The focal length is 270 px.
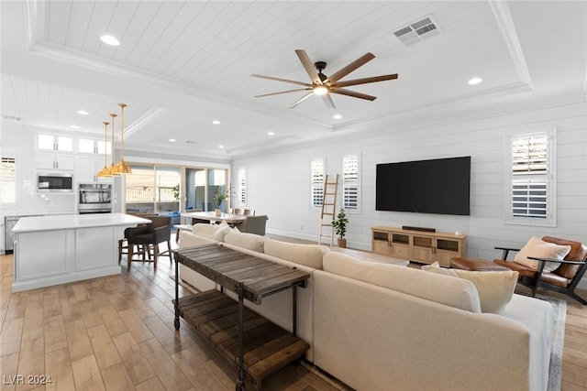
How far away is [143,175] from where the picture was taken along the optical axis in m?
8.52

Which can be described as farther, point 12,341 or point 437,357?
point 12,341

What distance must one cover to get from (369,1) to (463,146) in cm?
378

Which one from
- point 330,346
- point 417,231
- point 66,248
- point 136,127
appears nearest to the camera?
point 330,346

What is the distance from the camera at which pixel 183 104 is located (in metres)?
4.27

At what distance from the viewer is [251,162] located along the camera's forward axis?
961cm

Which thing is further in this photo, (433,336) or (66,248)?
(66,248)

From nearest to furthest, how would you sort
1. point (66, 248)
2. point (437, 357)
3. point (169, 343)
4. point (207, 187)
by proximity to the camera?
point (437, 357), point (169, 343), point (66, 248), point (207, 187)

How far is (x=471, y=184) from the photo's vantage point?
4832mm

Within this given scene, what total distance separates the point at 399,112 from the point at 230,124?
3.53m

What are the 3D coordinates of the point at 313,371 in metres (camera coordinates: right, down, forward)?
(0.15, 1.38, 2.09)

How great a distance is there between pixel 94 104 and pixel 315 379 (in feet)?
18.0

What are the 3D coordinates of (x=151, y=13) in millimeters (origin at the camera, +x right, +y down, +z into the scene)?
(-1244, -1603, 2346)

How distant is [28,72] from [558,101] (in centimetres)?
714

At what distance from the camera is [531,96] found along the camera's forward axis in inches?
157

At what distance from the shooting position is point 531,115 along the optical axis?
4250mm

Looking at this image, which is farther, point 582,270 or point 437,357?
point 582,270

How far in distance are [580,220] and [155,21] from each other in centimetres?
595

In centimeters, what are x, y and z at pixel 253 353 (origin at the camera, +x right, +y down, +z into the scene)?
(-29, 115, 193)

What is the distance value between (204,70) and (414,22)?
95.9 inches

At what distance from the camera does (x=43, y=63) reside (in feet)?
9.62

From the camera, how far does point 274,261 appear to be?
238 centimetres

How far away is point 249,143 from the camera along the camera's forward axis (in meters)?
8.27
